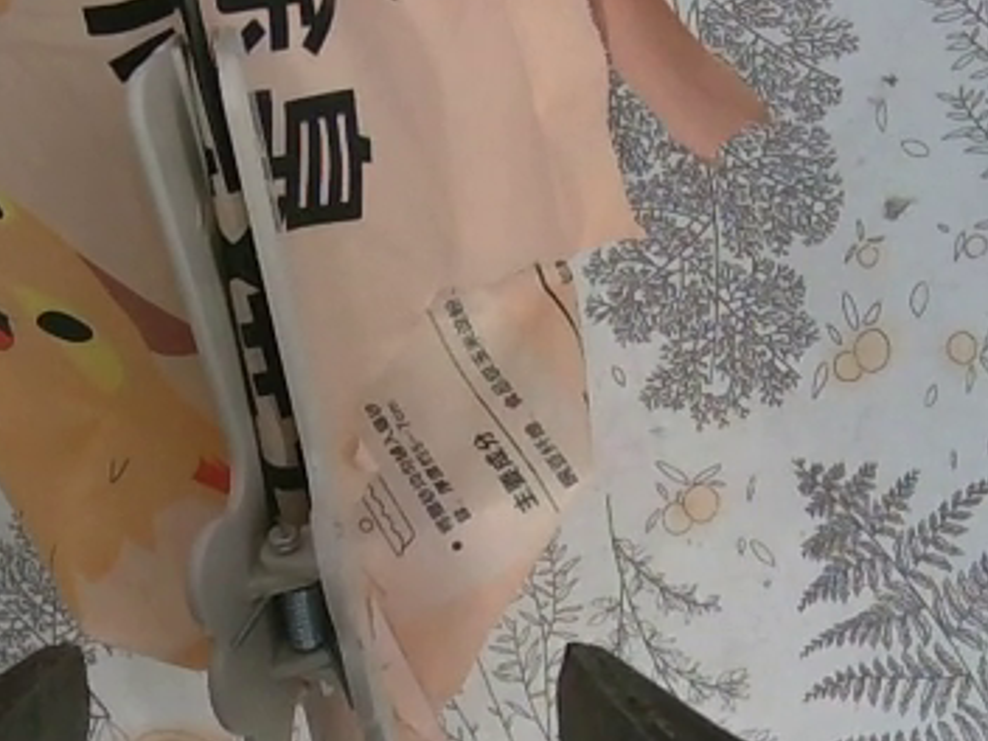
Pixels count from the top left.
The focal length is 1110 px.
**How distant is the grey clip at [301, 408] from the gripper fingertips (cm)?**
3.5

